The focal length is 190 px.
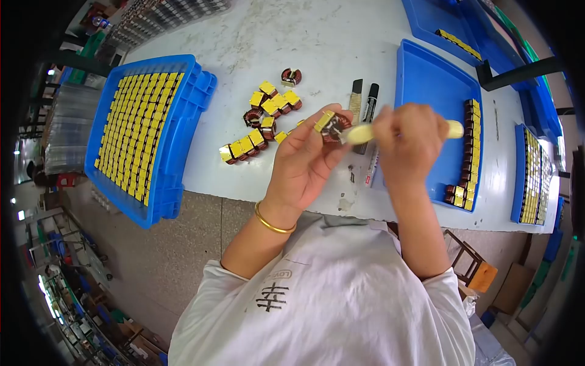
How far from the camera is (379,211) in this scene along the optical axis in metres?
0.316

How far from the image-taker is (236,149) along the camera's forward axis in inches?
11.48

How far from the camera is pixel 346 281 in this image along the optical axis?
20.4 cm

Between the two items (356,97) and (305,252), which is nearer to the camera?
(305,252)

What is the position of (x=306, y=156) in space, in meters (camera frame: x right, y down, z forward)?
(0.008, -0.038, 0.199)

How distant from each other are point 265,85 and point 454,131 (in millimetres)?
291

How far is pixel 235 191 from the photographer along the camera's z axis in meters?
0.335

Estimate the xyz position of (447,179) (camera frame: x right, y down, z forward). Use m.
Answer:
(0.305, -0.025, 0.297)

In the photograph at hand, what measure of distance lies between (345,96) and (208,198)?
1.067m

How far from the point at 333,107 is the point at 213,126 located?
0.256 m

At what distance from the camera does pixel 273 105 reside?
0.279m

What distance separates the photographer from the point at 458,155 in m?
0.283

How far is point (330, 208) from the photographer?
0.325 metres

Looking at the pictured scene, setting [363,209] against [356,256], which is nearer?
[356,256]

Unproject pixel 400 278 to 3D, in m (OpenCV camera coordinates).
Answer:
(0.128, 0.110, 0.193)

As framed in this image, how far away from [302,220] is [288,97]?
0.245 meters

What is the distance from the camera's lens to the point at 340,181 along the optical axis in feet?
1.044

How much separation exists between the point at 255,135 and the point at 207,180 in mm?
140

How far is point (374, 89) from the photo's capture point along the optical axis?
0.286 m

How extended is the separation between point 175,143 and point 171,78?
6.77 inches
